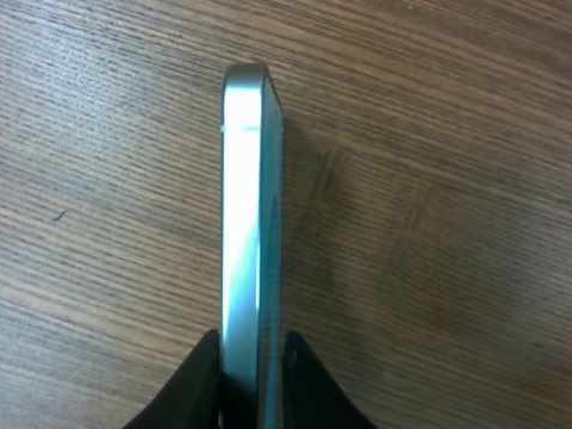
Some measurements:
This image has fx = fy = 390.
How far is the phone at x=253, y=204 from the end of the gripper fingers? -> 0.043 metres.
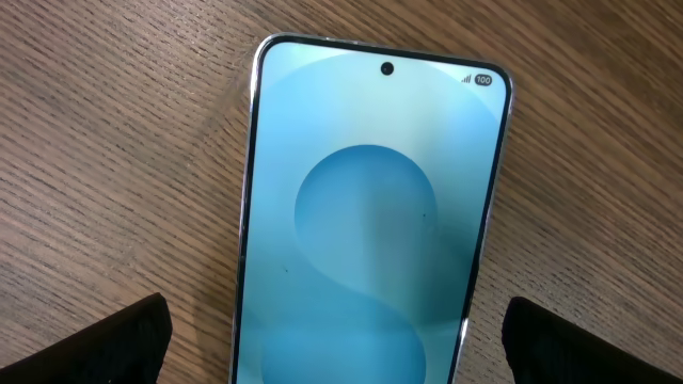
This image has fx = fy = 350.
How far is the phone at x=363, y=213 from the end of the gripper fingers? -> 0.029 metres.
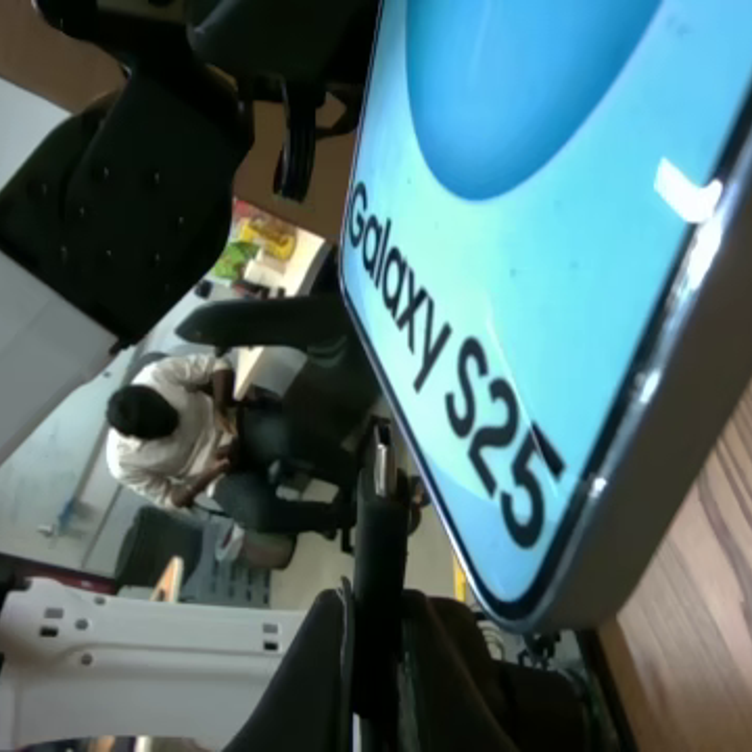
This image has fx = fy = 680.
How far is the charger at x=379, y=552 from the end of the gripper fingers? -> 0.014 metres.
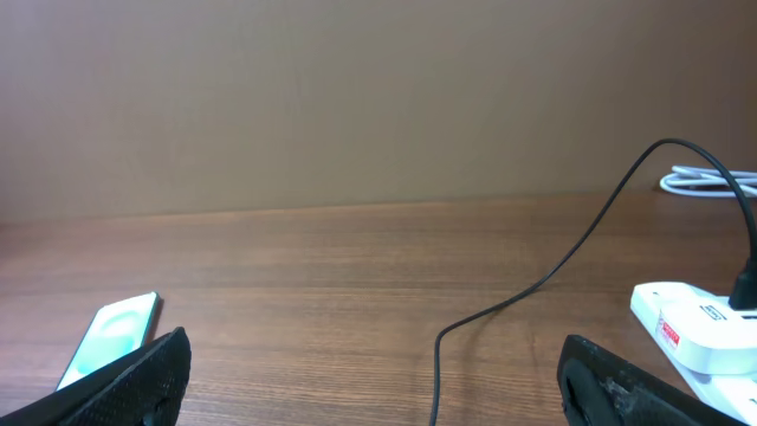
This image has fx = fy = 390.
How far is the socket at x=698, y=326 from the end of the gripper fingers? -> 0.306 metres.
